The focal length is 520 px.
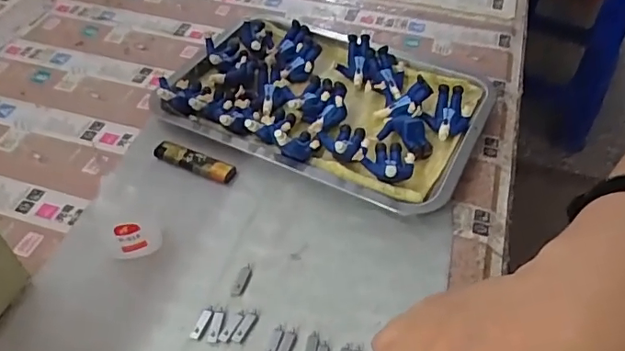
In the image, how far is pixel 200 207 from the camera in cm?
45.4

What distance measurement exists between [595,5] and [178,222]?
167.8 cm

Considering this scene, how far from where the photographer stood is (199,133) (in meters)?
0.489

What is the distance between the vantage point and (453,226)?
438 mm

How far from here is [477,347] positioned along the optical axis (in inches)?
7.84

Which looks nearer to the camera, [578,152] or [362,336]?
[362,336]

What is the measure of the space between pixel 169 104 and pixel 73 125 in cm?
10.5

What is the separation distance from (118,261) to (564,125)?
1342mm

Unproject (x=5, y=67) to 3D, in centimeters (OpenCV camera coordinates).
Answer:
(-34.8, -12.3, 59.0)

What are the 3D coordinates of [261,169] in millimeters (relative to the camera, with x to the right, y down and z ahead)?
(-47, -6, 478)

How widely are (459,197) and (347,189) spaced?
3.94 inches

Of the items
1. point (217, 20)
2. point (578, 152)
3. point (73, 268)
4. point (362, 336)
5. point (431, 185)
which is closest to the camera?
point (362, 336)

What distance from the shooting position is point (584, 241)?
24.1cm

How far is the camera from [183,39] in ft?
2.058

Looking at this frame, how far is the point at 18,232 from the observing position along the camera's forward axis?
435 millimetres

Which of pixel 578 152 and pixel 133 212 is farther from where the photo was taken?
pixel 578 152

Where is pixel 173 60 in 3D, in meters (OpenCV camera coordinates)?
(-0.160, -0.132, 0.596)

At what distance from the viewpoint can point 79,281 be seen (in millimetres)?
402

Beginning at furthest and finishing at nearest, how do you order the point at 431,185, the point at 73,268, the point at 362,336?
the point at 431,185 → the point at 73,268 → the point at 362,336

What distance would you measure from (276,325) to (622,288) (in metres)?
0.229

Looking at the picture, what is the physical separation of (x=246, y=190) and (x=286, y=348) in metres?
0.152

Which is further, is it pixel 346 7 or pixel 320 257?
pixel 346 7

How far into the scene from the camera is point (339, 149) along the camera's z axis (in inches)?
17.67
